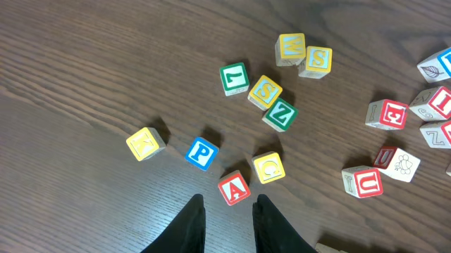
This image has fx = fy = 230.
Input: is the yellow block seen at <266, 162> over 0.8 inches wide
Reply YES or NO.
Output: YES
